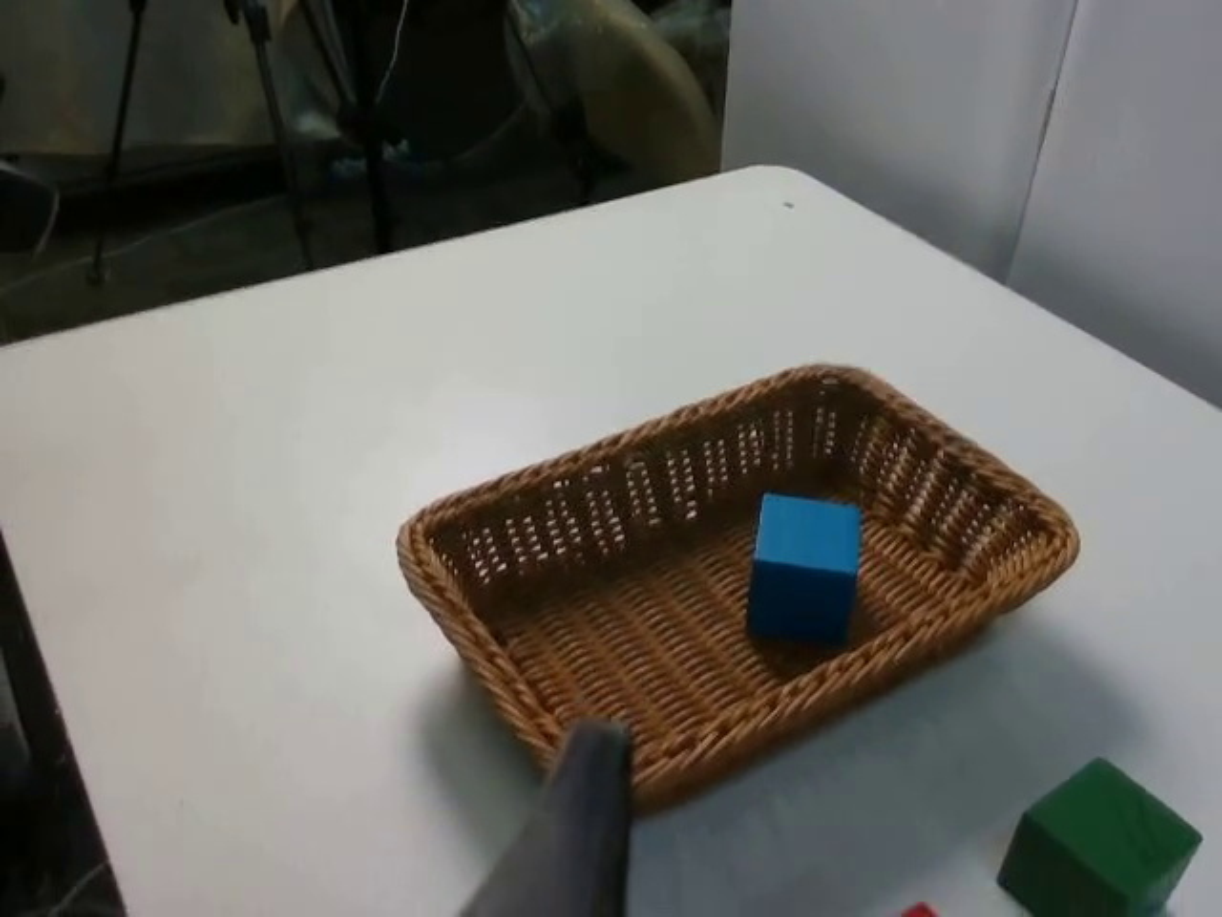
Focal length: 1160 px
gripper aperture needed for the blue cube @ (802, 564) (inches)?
2 in.
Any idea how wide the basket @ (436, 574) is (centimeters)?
18 cm.
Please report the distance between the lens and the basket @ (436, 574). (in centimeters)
54 cm.
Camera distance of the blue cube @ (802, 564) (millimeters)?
548 mm.
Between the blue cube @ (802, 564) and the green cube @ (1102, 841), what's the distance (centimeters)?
17 cm.
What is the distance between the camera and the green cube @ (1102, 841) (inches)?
18 in.
